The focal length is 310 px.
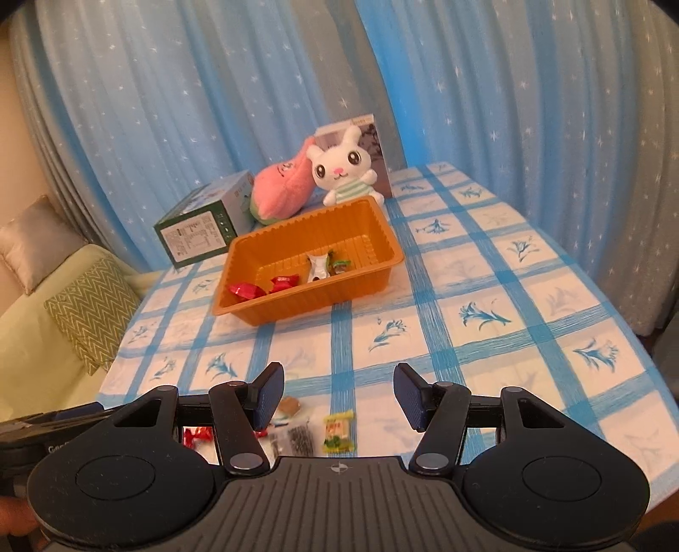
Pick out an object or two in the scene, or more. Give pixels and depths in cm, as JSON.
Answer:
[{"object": "orange tray", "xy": [297, 308], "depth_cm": 44.6}, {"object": "dark wrapped sweet", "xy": [299, 440], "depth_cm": 28.1}, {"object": "brown candy", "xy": [290, 406], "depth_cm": 32.5}, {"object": "green-yellow snack packet", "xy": [338, 433], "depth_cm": 28.4}]

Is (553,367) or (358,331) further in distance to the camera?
(358,331)

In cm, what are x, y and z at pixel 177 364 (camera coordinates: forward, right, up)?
(44.7, -25.4, -11.0)

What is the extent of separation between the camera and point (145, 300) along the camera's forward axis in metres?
0.643

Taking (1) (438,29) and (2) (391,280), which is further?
(1) (438,29)

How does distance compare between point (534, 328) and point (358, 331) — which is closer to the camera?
point (534, 328)

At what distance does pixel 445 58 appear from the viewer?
614 millimetres

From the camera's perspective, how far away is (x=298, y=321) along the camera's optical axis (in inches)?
17.77

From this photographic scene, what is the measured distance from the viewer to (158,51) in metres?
0.672

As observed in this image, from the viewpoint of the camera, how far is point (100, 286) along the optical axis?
1067mm

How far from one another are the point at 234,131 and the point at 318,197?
1.342 ft

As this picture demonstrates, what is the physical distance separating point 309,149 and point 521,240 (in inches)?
18.12

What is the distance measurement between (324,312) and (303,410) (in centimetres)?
15.8

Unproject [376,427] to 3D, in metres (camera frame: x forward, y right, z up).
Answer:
(0.291, 0.037, -0.130)

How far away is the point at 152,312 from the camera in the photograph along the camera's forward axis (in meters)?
0.591

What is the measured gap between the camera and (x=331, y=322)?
16.96 inches

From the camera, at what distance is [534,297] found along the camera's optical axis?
34.9cm

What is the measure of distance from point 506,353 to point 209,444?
35.0cm
